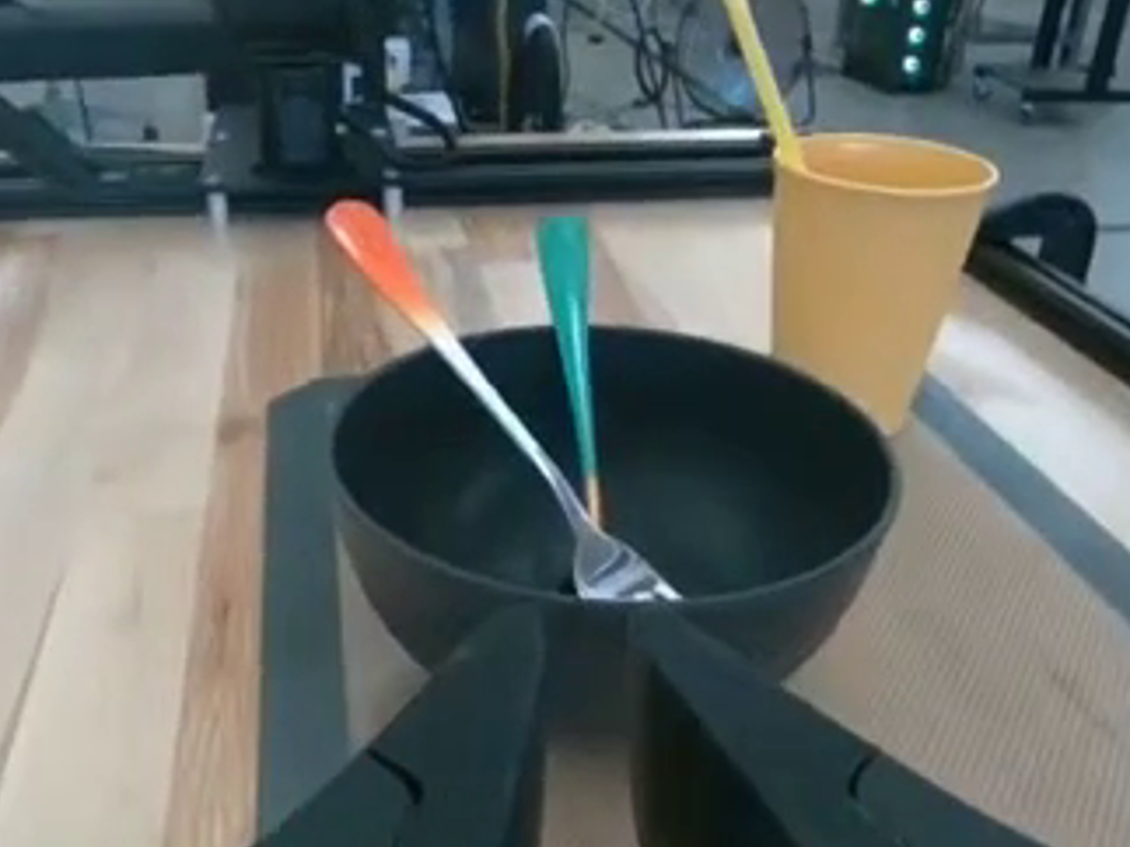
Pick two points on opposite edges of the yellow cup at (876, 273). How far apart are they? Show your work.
True size ≈ 6.8 cm
Opposite edges: (775, 238), (953, 300)
Apparent size = √((953 - 775)² + (300 - 238)²) = 188 px
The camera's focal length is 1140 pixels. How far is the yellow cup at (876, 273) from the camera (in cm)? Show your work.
Depth = focal length · true size / apparent size = 1140 · 6.8 / 188 = 41.2 cm
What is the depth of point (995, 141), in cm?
407.5
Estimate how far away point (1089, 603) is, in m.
0.357
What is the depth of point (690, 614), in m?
0.232
